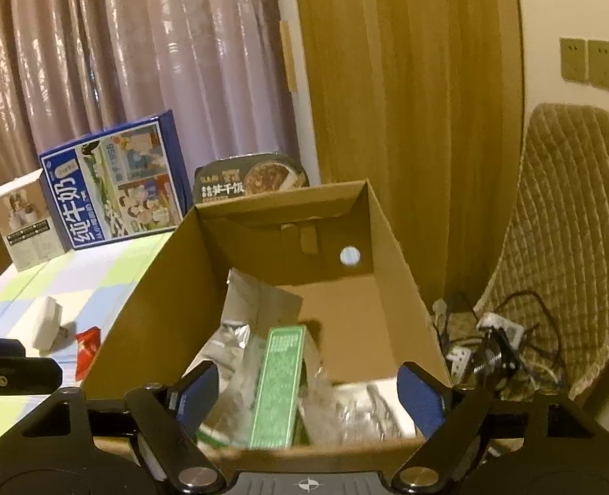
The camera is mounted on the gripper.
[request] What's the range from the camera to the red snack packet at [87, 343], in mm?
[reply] That's 404 mm.
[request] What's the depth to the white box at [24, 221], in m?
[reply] 0.640 m, roughly.
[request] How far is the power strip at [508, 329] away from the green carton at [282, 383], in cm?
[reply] 63.0 cm
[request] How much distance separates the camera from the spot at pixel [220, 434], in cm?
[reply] Looks like 23.0 cm.
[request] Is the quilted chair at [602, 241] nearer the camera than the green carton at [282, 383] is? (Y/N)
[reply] N
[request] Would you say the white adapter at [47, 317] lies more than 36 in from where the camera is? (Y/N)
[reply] N
